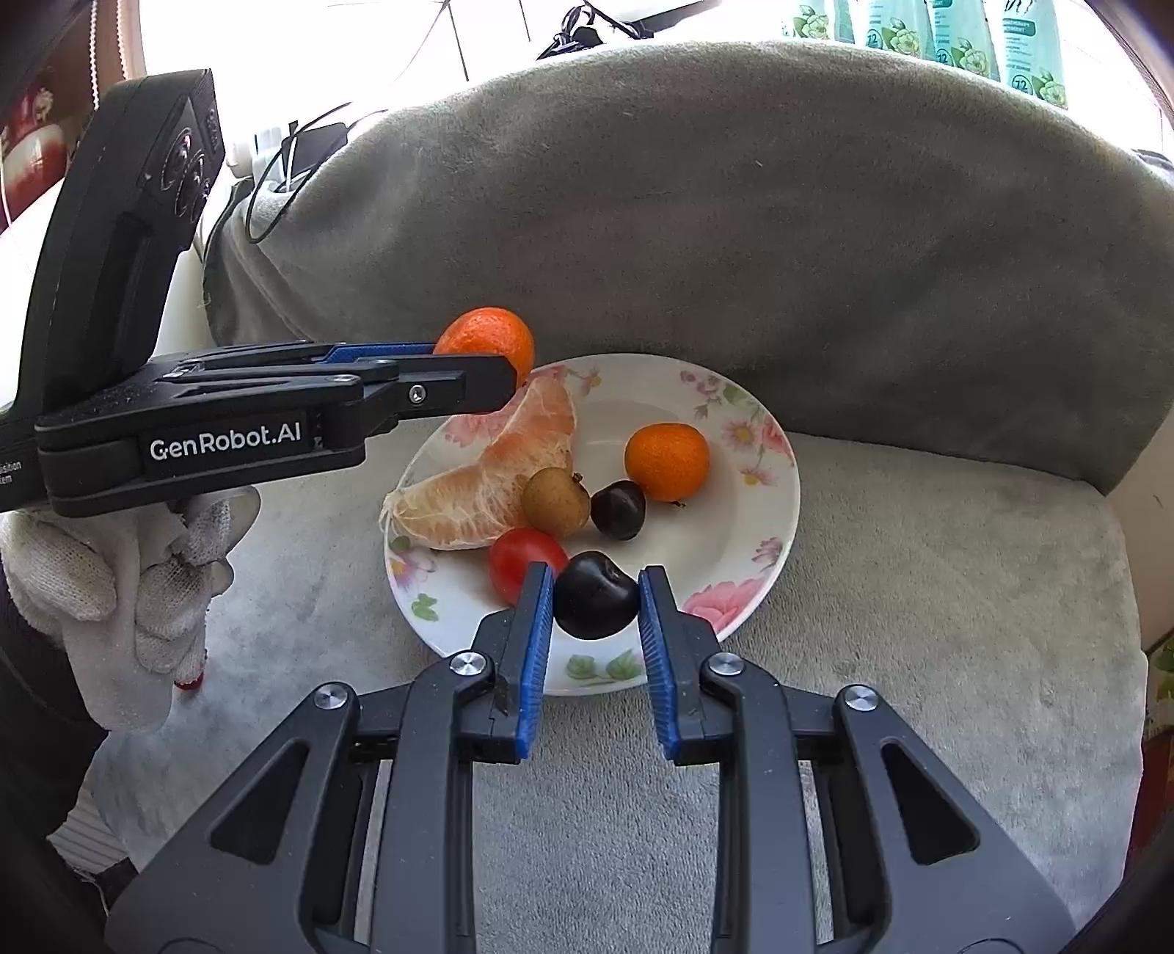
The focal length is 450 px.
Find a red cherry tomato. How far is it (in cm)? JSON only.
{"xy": [519, 548], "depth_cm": 16.7}
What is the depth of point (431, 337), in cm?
26.9
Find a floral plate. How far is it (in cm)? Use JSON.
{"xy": [723, 548], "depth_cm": 16.5}
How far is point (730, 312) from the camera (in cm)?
19.4
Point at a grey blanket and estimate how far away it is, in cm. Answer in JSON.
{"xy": [899, 246], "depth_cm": 13.3}
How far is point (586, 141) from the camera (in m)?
0.152
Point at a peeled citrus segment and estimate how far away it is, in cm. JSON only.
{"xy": [462, 508], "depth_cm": 18.0}
